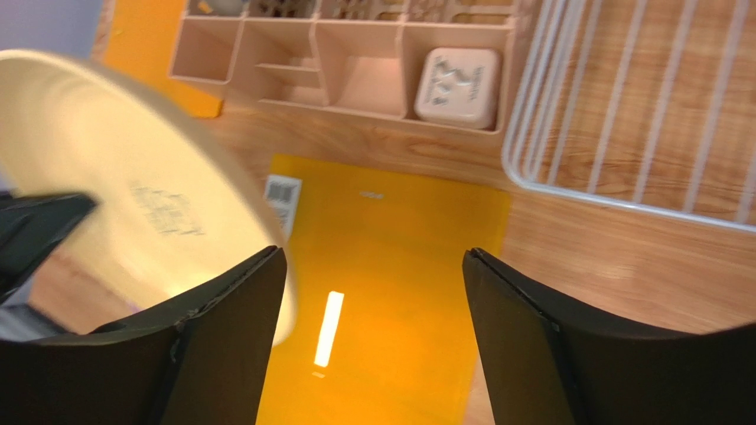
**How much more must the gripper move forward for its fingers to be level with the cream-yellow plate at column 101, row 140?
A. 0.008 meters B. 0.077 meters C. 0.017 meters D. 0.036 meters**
B

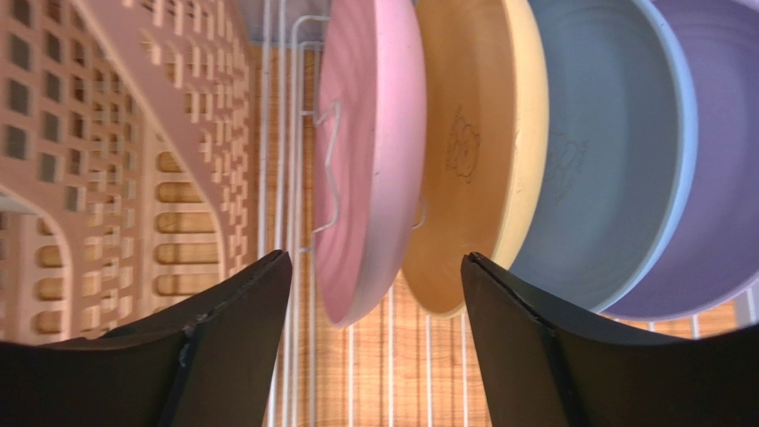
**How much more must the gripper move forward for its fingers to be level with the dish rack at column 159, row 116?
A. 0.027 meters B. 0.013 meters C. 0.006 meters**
A

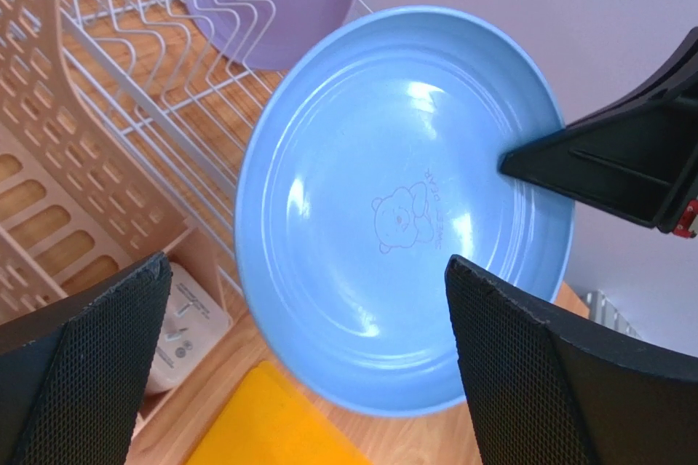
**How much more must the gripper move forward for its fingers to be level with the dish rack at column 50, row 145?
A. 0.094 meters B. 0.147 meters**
B

